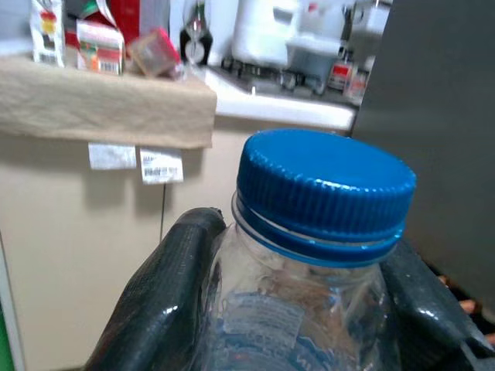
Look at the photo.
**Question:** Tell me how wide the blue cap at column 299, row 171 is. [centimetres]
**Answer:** 3

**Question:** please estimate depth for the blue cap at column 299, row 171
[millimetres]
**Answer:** 56

